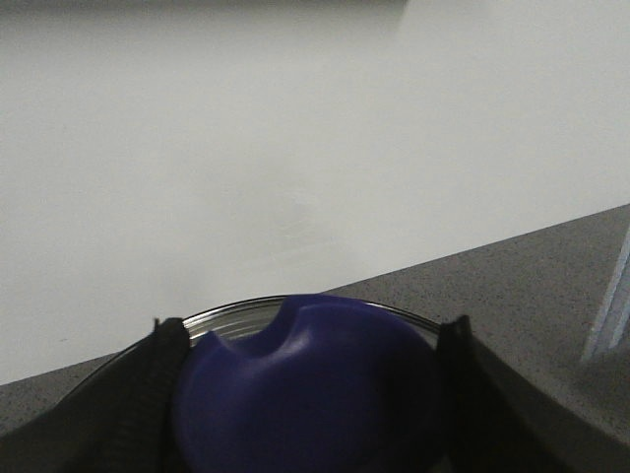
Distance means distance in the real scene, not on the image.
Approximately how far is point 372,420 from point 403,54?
345mm

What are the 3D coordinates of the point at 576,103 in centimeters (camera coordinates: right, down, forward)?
(27.1, -11.7, 51.0)

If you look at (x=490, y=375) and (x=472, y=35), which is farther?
(x=472, y=35)

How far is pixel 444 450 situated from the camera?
0.093 m

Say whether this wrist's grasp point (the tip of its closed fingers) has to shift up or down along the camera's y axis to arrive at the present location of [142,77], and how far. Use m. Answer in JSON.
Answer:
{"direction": "up", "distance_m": 0.123}

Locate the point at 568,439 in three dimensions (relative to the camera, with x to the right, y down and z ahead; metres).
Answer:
(0.037, 0.032, 0.072)

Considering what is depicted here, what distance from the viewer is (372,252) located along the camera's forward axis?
1.550 feet

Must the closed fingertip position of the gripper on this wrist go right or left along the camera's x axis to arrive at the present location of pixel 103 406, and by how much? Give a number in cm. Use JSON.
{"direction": "left", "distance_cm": 3.2}

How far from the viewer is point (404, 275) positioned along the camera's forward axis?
1.577 feet

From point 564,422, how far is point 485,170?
0.446 m

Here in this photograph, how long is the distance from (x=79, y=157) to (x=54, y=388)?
6.77 inches

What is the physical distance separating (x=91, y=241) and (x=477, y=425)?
0.325 meters

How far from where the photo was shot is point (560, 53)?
0.473 metres

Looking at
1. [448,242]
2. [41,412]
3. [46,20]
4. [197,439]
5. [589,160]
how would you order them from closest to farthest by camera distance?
1. [197,439]
2. [46,20]
3. [41,412]
4. [448,242]
5. [589,160]

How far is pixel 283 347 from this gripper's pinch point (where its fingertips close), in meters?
0.008

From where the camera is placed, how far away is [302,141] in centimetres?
38.8

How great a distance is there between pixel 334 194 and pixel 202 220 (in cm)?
11.6

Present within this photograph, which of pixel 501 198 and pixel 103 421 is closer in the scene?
pixel 103 421

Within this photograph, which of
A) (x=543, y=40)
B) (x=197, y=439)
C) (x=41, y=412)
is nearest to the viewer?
(x=197, y=439)

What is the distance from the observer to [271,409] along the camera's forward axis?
0.110 m

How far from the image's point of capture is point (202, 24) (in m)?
0.321

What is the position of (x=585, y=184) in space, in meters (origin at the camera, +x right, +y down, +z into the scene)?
(0.315, -0.038, 0.573)

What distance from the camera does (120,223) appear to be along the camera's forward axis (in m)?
0.349

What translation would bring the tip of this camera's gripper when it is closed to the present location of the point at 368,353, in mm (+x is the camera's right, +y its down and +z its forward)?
(13, 0, 2)

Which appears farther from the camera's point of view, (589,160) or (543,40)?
(589,160)

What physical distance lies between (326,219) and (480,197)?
18.0 cm

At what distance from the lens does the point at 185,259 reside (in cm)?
38.6
